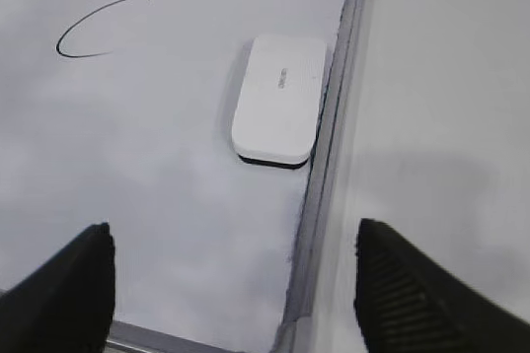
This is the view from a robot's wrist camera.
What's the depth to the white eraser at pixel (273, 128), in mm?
Looks like 366 mm.
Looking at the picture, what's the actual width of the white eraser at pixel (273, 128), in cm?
Close to 6.2 cm.
